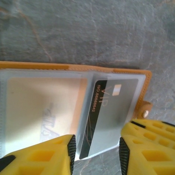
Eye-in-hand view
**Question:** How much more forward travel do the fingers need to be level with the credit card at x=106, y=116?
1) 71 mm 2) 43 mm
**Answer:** 2

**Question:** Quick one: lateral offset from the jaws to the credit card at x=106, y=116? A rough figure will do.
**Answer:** 9 mm to the right

